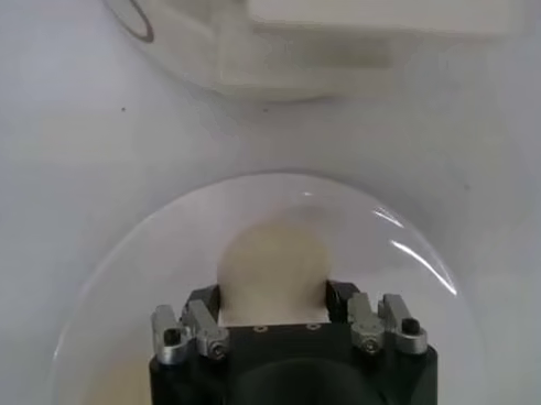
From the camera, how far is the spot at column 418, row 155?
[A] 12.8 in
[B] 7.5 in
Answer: A
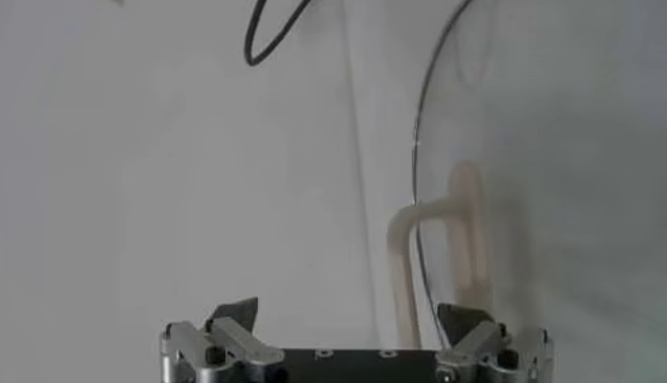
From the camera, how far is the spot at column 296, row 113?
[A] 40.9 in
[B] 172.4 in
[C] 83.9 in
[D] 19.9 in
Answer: D
